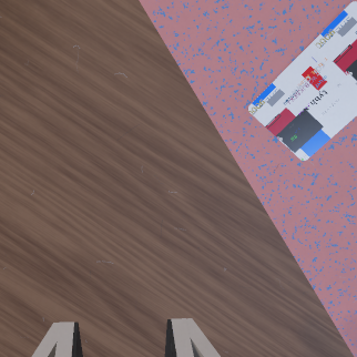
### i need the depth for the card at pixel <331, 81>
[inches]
I'd estimate 10.9in.

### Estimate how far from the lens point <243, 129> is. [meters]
Somewhere near 0.286m.

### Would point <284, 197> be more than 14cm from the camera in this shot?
Yes

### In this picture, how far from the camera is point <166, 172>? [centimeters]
29.6cm or so.

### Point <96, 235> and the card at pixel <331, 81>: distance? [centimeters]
About 19.5cm, straight-line.

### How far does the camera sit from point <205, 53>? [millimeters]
273mm.

